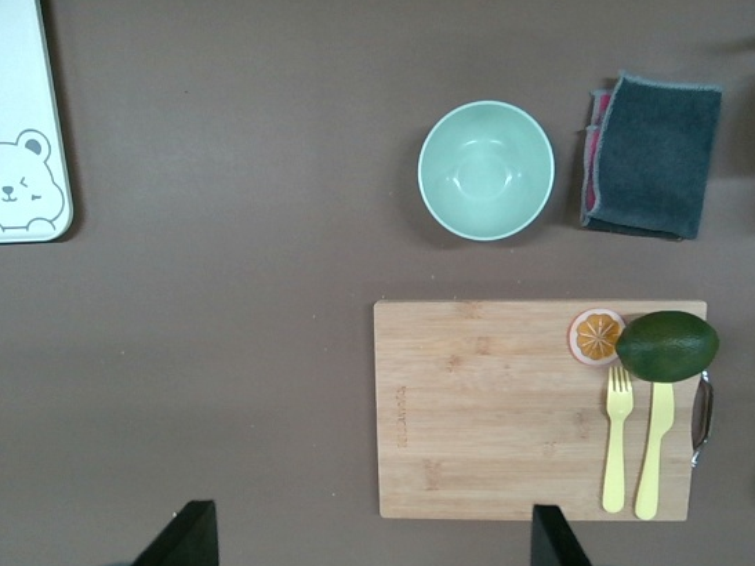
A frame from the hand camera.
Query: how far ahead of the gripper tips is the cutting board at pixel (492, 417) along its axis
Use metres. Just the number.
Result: 0.383
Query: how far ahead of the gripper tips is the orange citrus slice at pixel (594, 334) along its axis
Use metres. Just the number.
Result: 0.365
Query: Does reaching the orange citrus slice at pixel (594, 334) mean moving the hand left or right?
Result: right
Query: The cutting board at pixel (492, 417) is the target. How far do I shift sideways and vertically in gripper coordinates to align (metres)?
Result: right 0.095; down 0.084
